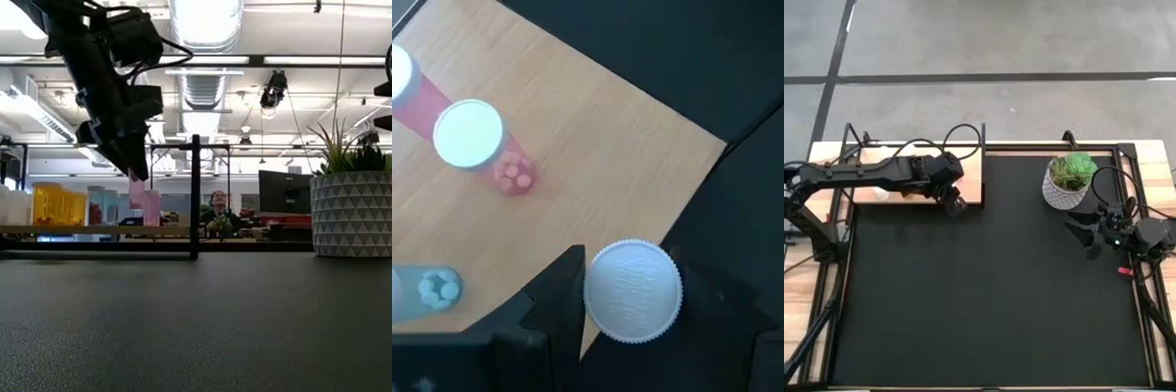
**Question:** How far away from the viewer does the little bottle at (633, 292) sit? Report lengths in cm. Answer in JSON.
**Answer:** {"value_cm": 9.0}

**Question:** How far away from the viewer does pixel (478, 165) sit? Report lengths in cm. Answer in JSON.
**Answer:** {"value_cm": 12.7}

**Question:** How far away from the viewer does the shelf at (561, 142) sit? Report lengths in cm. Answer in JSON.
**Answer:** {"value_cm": 19.0}

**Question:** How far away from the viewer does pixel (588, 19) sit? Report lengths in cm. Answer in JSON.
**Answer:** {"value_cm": 21.2}

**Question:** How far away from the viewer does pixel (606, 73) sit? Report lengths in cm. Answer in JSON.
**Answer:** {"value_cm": 19.5}

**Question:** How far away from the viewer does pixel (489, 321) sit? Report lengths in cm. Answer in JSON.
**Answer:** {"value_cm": 6.2}

